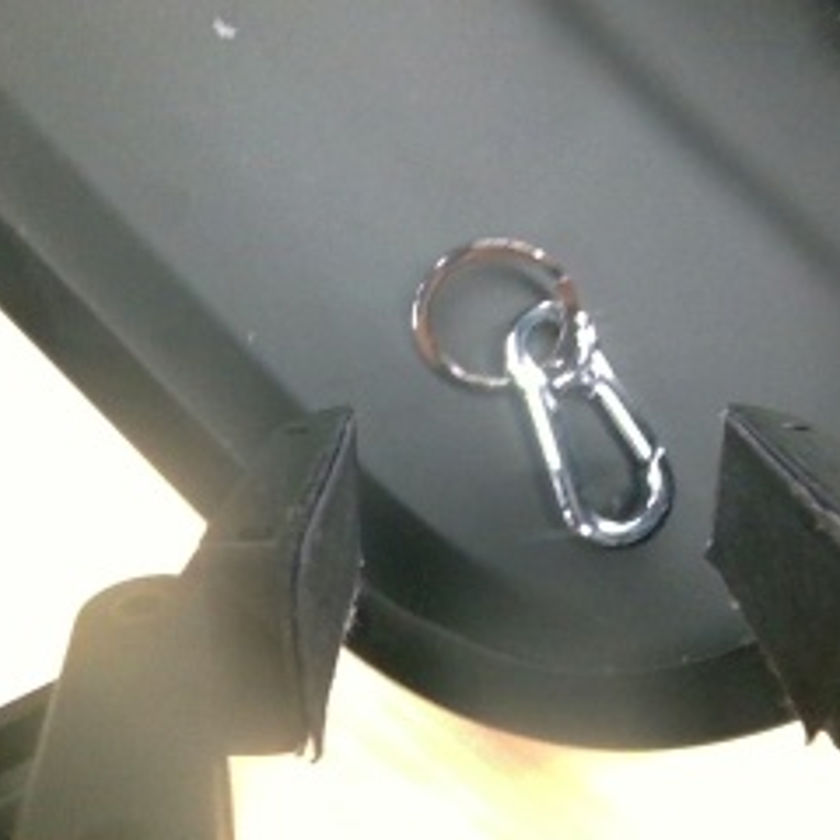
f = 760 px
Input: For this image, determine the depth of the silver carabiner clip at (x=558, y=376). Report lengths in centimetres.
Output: 14.9cm
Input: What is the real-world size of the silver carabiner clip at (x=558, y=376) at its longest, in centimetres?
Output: 5.1cm
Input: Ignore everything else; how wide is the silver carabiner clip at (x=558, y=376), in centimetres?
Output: 1.9cm
